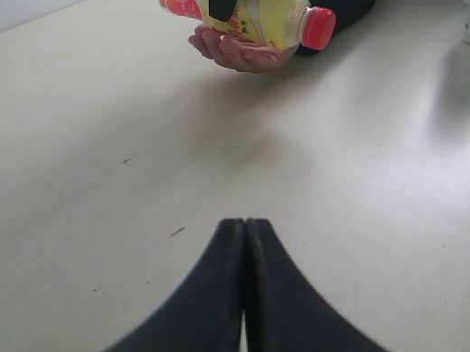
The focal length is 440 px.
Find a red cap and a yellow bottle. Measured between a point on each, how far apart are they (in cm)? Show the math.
Red cap: pixel (319, 30), depth: about 38.7 cm
Yellow bottle: pixel (275, 14), depth: about 39.0 cm
Gap across the image: about 4.1 cm
Depth gap = 39.0 - 38.7 = 0.3 cm
Straight-line distance = sqrt(gap across the image^2 + depth gap^2) = sqrt(4.1^2 + 0.3^2) = 4.1 cm
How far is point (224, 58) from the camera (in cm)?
45.1
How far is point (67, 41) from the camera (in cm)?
64.1
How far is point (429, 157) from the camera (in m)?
0.41
